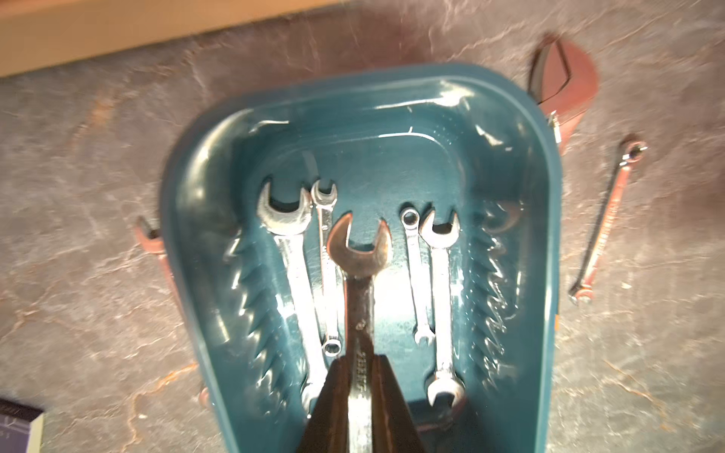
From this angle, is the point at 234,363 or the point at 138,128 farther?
the point at 138,128

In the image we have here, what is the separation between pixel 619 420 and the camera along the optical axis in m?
0.22

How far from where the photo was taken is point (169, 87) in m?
0.15

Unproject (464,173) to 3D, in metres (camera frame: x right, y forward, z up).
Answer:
(0.066, 0.161, 0.030)

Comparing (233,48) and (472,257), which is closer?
(233,48)

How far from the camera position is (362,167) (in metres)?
0.16

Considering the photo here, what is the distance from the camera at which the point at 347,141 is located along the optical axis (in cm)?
15.6

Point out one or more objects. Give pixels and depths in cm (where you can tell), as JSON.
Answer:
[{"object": "box", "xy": [548, 196], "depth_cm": 10.6}, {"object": "wrench", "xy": [360, 266]}]

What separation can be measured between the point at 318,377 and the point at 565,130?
22.5 centimetres

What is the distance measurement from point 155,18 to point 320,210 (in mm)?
118

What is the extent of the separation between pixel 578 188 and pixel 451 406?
0.18 metres

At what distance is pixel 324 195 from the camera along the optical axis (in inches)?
6.42

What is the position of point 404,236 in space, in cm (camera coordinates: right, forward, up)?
(3.0, 17.3, -0.8)

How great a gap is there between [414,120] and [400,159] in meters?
0.02

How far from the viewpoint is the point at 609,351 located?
0.20 m

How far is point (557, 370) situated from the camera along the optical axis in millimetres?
204

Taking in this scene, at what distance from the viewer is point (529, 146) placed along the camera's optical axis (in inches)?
4.13

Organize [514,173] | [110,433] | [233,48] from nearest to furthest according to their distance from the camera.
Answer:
[514,173] → [233,48] → [110,433]
